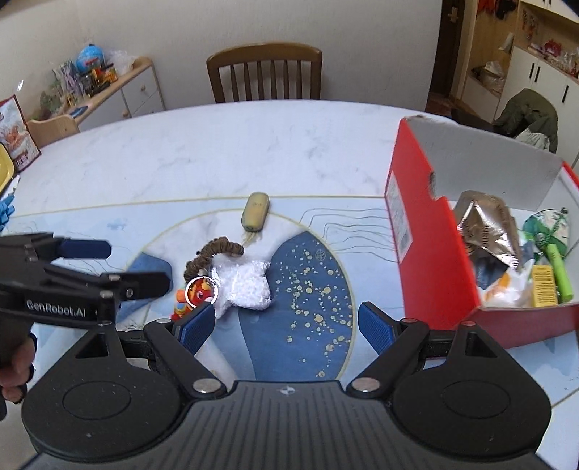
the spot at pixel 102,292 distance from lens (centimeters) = 11
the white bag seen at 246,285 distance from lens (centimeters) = 23
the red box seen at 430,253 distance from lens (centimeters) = 18
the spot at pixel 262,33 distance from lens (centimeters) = 87
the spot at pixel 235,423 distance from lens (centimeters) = 4
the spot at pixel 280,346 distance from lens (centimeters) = 21
